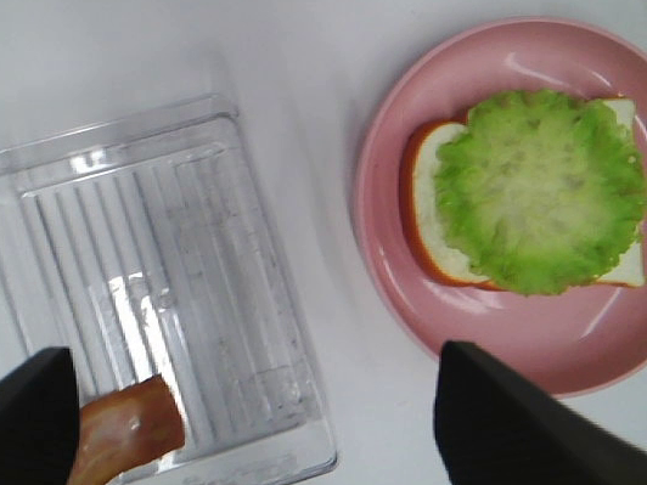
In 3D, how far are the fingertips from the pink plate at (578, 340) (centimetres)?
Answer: 30.2cm.
